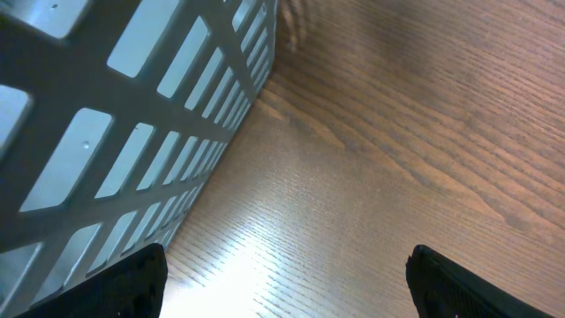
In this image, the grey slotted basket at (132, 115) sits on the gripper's left.
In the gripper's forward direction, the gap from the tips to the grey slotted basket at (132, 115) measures 16 mm.
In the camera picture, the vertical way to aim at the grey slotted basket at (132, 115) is up.
